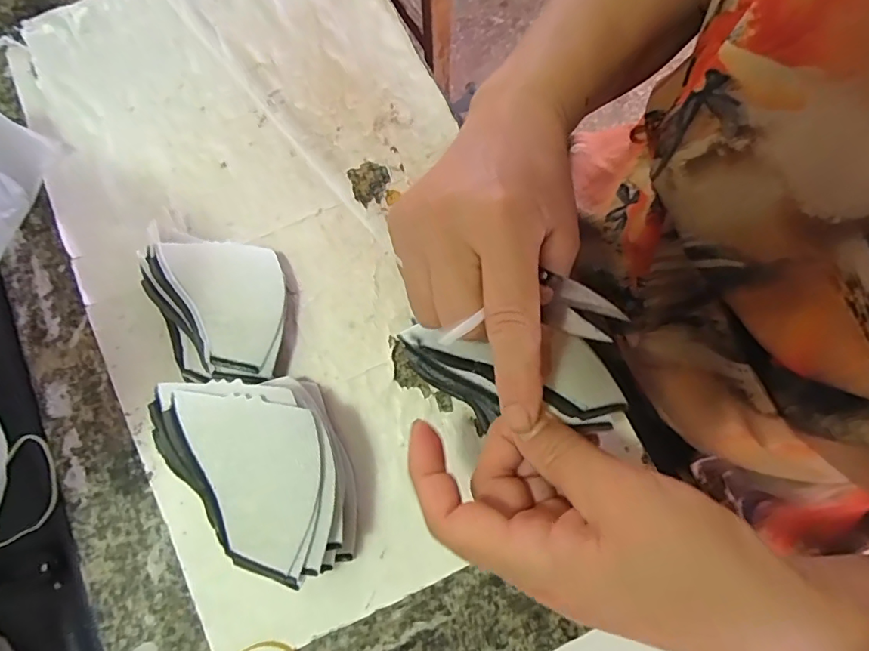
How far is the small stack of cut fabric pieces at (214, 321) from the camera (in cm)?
28.7
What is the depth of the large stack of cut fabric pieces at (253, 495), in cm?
25.4
